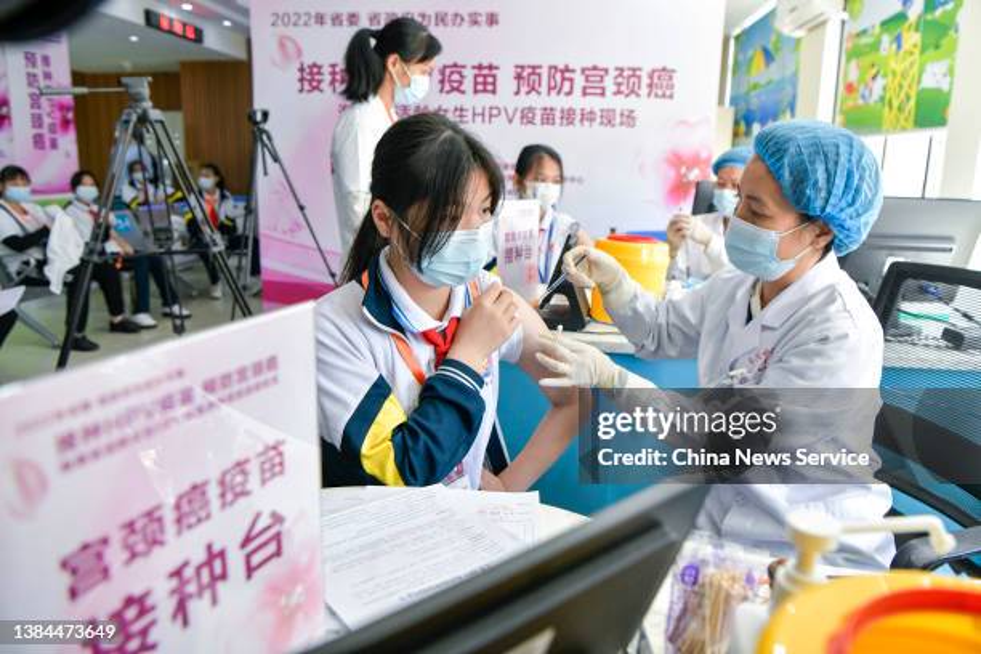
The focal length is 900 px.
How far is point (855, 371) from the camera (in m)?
1.336
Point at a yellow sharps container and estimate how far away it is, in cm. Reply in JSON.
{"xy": [635, 263], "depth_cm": 200.4}
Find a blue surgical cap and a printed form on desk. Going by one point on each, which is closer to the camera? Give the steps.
Blue surgical cap: pixel (824, 177), depth ~ 136.0 cm
Printed form on desk: pixel (414, 542), depth ~ 107.5 cm
Comparison: 107.5 < 136.0
Closer: printed form on desk
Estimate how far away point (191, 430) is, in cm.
72.4
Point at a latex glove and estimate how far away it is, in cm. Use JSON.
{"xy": [577, 364], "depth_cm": 148.6}
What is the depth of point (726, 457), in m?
1.424
